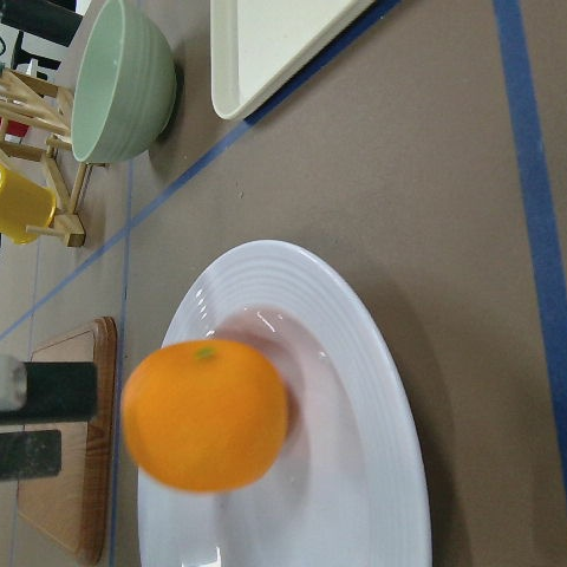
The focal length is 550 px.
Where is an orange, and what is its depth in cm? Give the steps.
Position in the image: (203, 402)
Opposite edges: (121, 421), (288, 410)
Apparent span = √((288 − 121)² + (421 − 410)²) = 167 px
Actual span ≈ 7.4 cm
Depth = focal length × actual span ÷ apparent span = 550 × 7.4 ÷ 167 = 24.4 cm
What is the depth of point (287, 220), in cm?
29.8
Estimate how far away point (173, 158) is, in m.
0.441
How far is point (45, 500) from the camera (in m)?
0.562
